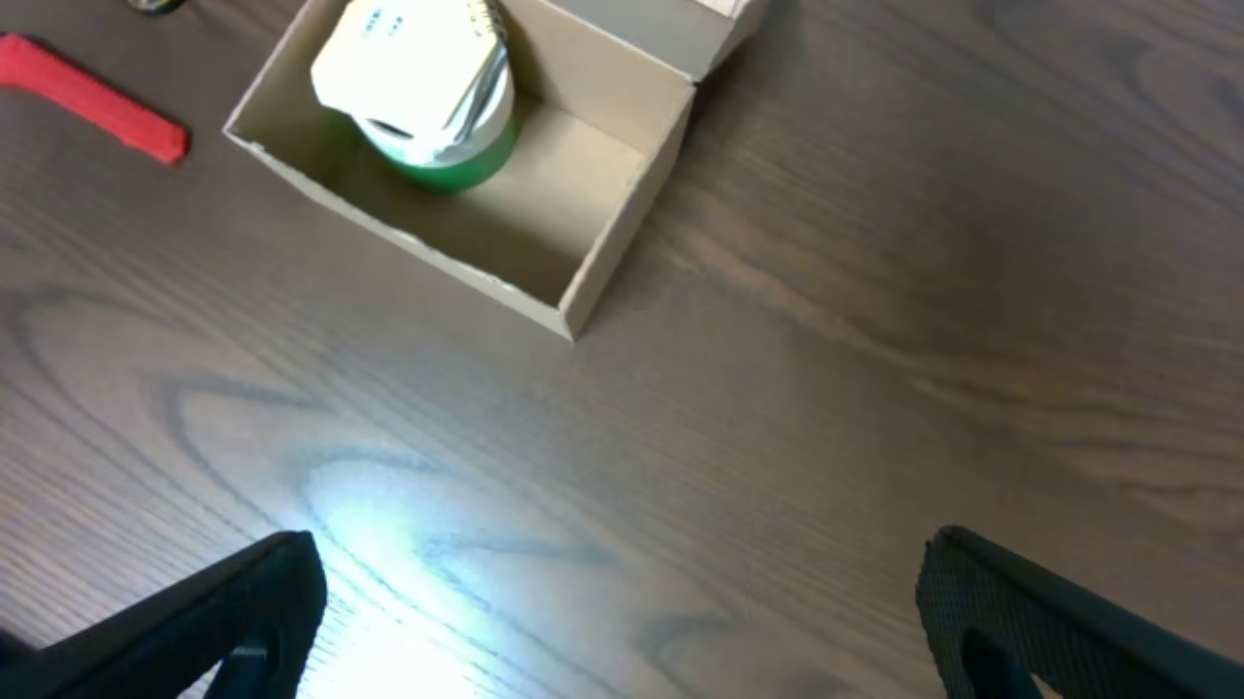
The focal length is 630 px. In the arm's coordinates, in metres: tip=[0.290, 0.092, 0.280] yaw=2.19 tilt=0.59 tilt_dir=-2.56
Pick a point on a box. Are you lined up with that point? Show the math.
Box: pixel (529, 235)
Spot straight below the gripper: (608, 479)
Error right in the image ≈ -0.051 m
Error up in the image ≈ 0.151 m
Image right, in the arm's axes = (cos(yaw), sin(yaw)) = (cos(2.19), sin(2.19)) = (-0.580, 0.814)
Image up, in the arm's axes = (-sin(yaw), cos(yaw)) = (-0.814, -0.580)
Move = error right × image right + error up × image up = -0.051 × (-0.580, 0.814) + 0.151 × (-0.814, -0.580) = (-0.093, -0.129) m
Target = tip + move = (0.290, 0.092) + (-0.093, -0.129) = (0.197, -0.037) m
Distance to move = √((-0.093)² + (-0.129)²) = 0.159 m
Lined up (within 0.02 m)? 0.159 ≥ 0.02, so no
